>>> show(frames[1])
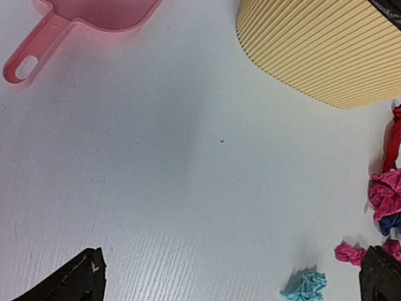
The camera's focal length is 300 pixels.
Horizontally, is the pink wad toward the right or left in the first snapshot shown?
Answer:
Right
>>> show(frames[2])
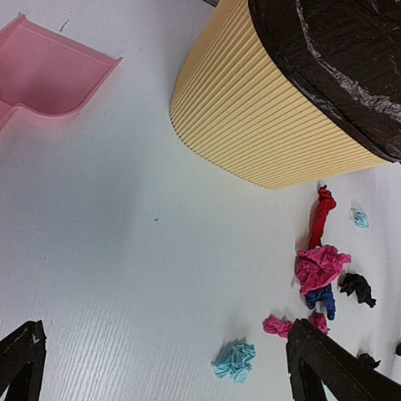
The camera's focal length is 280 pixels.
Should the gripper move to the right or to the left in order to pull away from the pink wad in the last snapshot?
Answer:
Left
